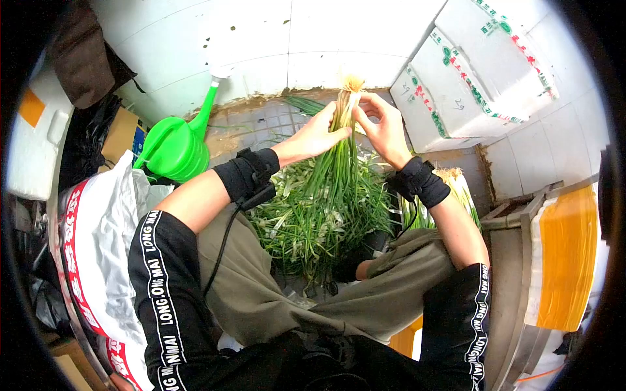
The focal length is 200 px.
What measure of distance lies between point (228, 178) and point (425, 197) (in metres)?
0.311

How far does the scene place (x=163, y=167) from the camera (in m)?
0.573

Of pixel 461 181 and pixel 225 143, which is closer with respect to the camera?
pixel 461 181

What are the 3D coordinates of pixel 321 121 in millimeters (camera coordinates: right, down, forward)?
(19, -127, 327)

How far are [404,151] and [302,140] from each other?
17.3 cm

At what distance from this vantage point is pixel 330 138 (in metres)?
0.325

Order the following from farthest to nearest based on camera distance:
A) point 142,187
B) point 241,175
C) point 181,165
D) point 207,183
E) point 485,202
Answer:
point 485,202, point 181,165, point 142,187, point 241,175, point 207,183

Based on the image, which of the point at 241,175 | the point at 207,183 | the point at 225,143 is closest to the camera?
the point at 207,183

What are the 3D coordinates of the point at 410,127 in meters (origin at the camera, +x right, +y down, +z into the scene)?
(0.524, -0.353, 0.910)

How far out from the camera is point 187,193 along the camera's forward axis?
221 millimetres

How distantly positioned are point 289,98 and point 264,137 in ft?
0.795

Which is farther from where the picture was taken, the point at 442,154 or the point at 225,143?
the point at 442,154

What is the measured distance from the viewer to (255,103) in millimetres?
880

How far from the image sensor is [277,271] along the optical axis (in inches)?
29.63

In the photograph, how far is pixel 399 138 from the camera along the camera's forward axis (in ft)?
0.996

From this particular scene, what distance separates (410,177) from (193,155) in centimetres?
71.9

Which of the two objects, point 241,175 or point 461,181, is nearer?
point 241,175

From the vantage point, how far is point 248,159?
27.6 centimetres

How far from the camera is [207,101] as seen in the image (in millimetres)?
612

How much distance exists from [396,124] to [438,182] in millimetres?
120

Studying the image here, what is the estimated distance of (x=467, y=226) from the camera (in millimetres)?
249

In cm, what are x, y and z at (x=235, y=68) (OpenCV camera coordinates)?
(-29.6, -49.6, 62.8)

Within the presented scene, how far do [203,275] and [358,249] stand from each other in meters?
0.639
